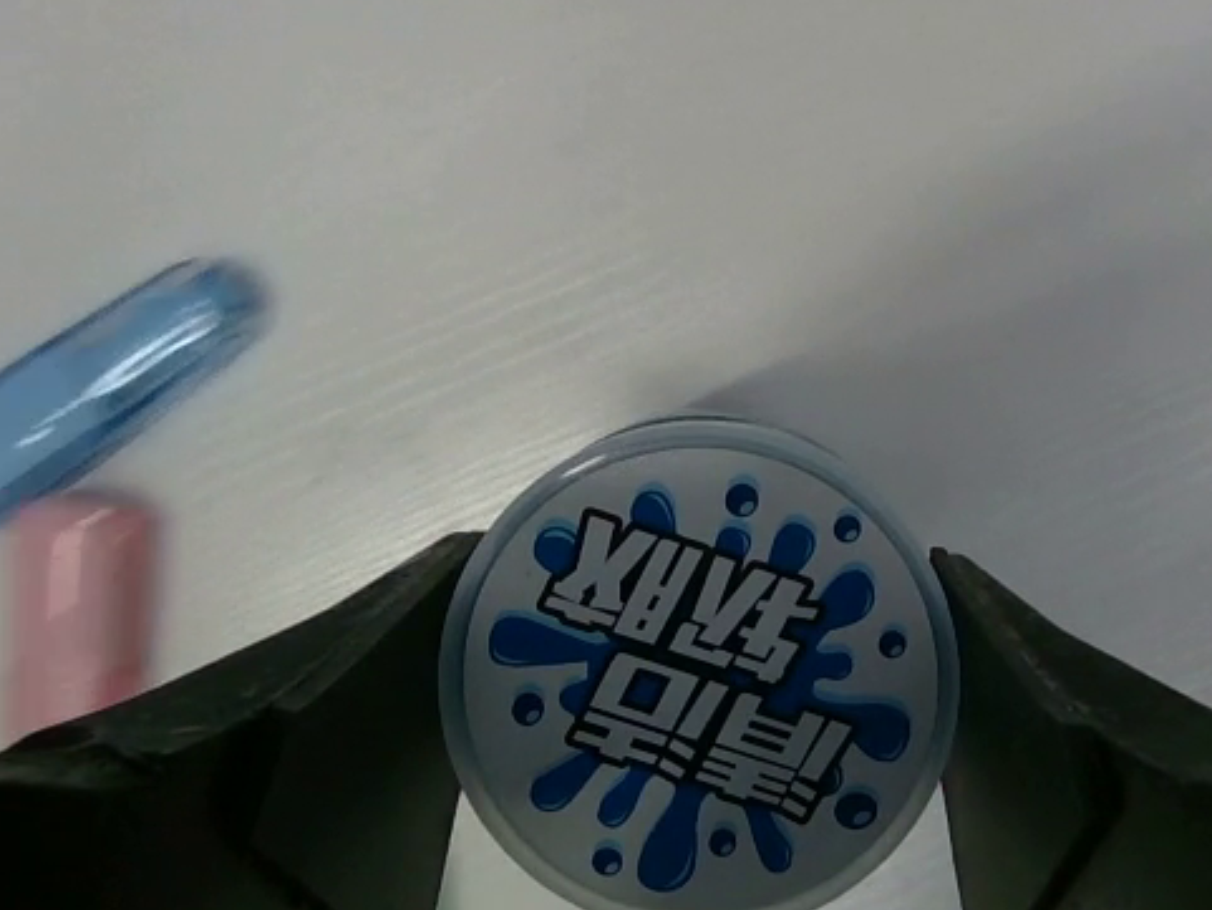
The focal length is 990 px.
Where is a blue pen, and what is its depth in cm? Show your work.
Position in the image: (31, 429)
Endpoints: (56, 339), (121, 444)
Apparent size = sqrt((121 - 56)**2 + (444 - 339)**2) = 123 px
True size ~ 2.5 cm
Depth = focal length * true size / apparent size = 990 * 2.5 / 123 = 20.1 cm
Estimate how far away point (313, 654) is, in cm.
9.7
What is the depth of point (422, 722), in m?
0.115
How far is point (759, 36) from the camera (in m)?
0.204
